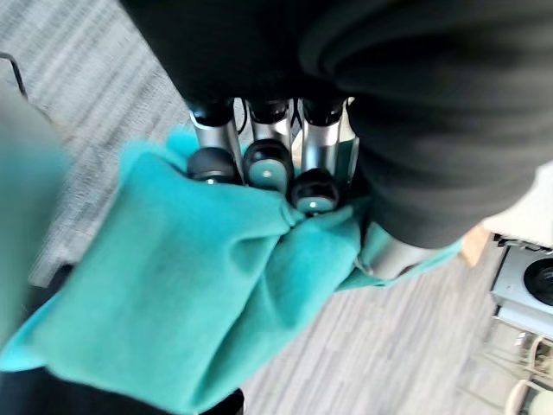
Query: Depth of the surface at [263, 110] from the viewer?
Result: The surface at [263, 110] sits 10.1 centimetres from the camera.
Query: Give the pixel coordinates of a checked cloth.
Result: I'd need a view that shows the checked cloth, and this one doesn't.
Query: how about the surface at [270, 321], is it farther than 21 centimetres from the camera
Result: no
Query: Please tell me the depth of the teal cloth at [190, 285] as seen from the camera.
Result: The picture puts the teal cloth at [190, 285] at a depth of 9.7 centimetres.
